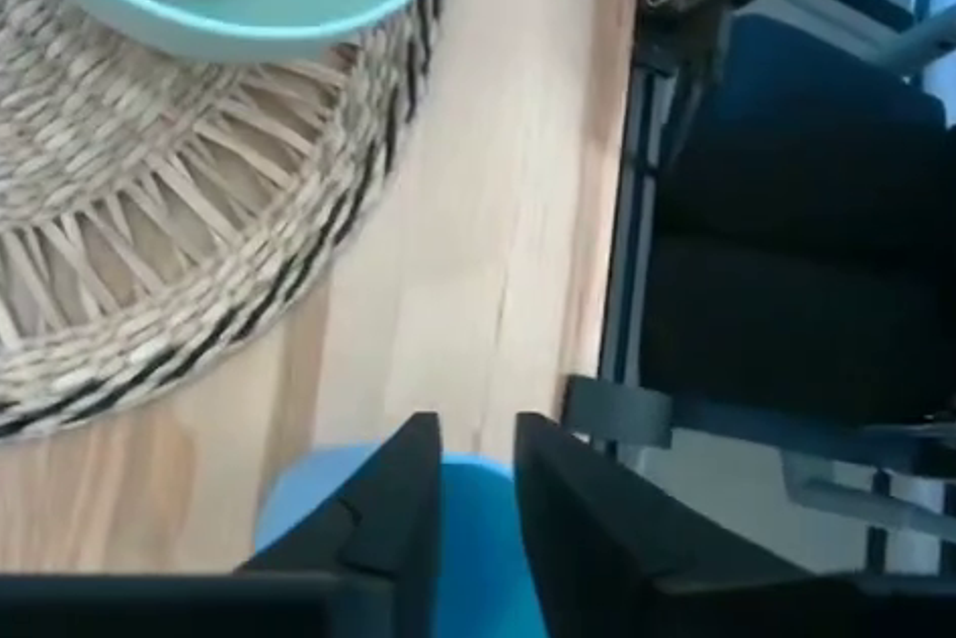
Operator: Would a move to the left bring the gripper in line with the bowl seen at x=333, y=1?
Robot: Yep
Operator: Given the gripper's current pointing direction, how far ahead of the fingertips is the bowl seen at x=333, y=1? Measure in metres.
Robot: 0.134 m
Operator: Self-check: in my camera frame, up or down to aim at the bowl seen at x=333, y=1?
Robot: Up
